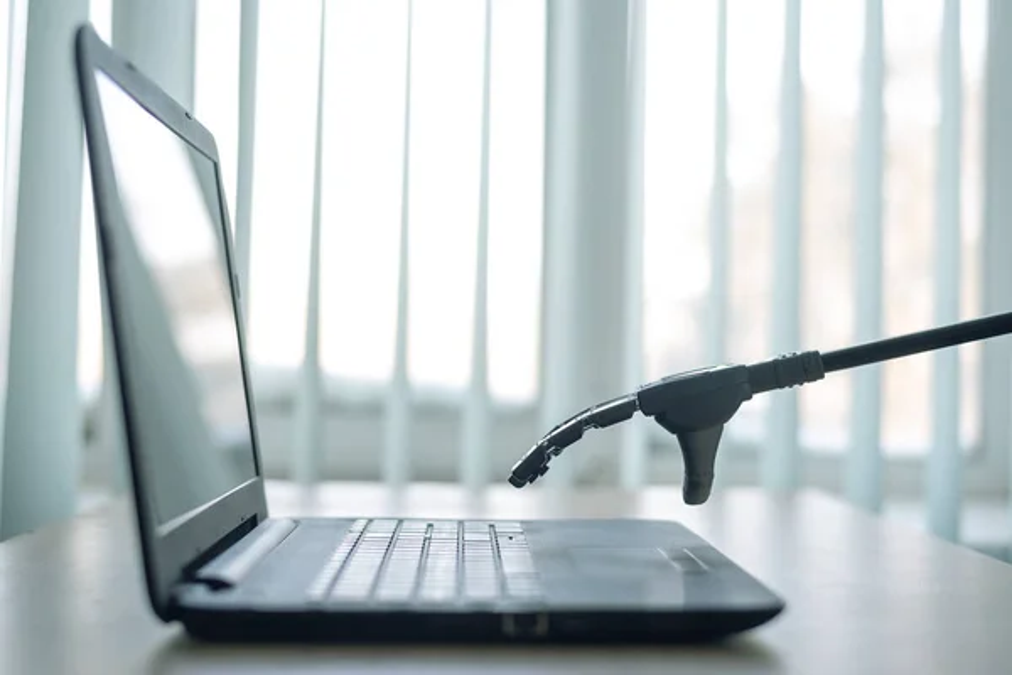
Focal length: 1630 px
The robot hand is roughly 5.9 centimeters across.
The depth of the screen bezel is 62.3 centimeters.
From the viewpoint of this photo, the laptop keyboard is 70.8 centimeters away.
